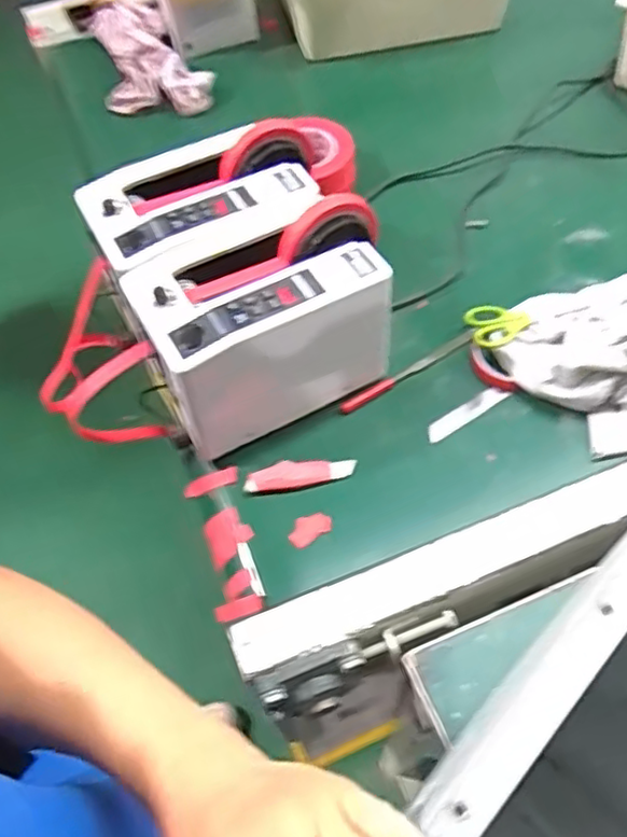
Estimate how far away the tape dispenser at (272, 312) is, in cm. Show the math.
Opposite edges: (161, 376), (391, 266)
True size ≈ 24.5 cm
Size in pixels = √((391 - 161)² + (376 - 266)²) = 255 px
Focal length ≈ 680 px
Distance = focal length · true size / size in pixels = 680 · 24.5 / 255 = 65.3 cm
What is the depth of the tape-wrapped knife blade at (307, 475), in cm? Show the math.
Opposite edges: (245, 480), (355, 468)
True size ≈ 10.5 cm
Size in pixels = √((355 - 245)² + (480 - 468)²) = 111 px
Distance = focal length · true size / size in pixels = 680 · 10.5 / 111 = 64.3 cm
